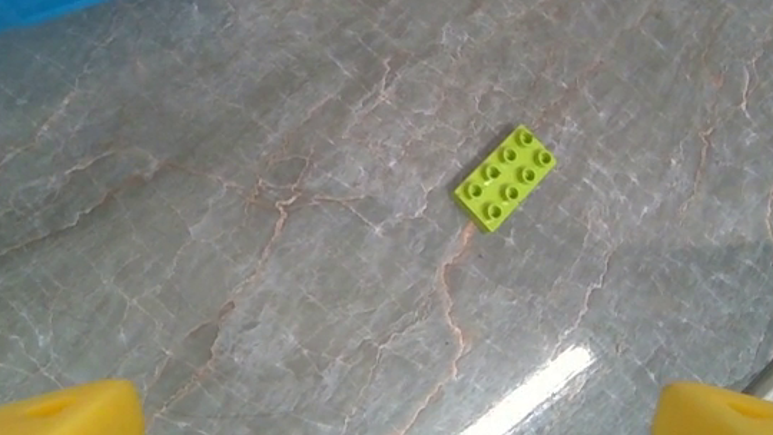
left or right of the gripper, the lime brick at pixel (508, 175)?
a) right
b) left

a) right

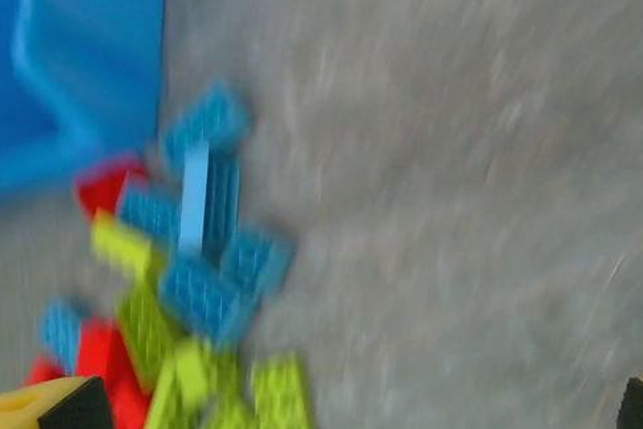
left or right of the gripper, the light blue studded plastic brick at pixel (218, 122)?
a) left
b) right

a) left

